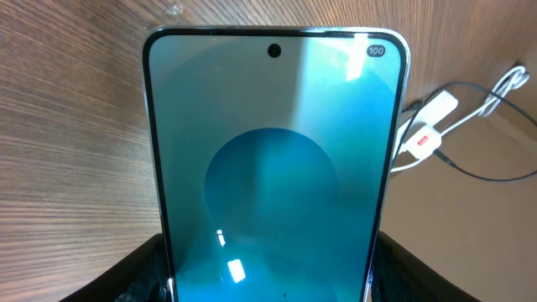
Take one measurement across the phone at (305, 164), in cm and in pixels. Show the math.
Actual size ≈ 6.7 cm
Edges: (154, 164), (389, 164)
Apparent size = 389 - 154 = 235 px
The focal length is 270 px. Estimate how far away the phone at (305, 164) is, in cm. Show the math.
Depth = focal length × actual size / apparent size = 270 × 6.7 / 235 = 7.7 cm
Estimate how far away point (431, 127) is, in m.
0.412
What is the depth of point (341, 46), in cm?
6.7
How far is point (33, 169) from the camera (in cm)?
13.8
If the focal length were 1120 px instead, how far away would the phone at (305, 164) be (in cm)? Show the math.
Depth = focal length × actual size / apparent size = 1120 × 6.7 / 235 = 31.9 cm
